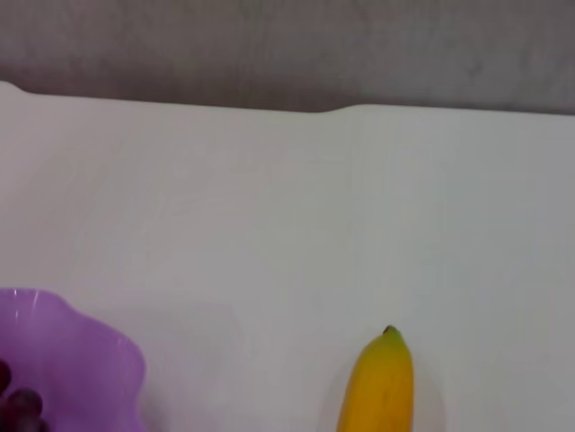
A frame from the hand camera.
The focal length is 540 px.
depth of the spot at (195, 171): 0.507 m
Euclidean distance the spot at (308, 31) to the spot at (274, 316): 0.301 m
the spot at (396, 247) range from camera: 0.426 m
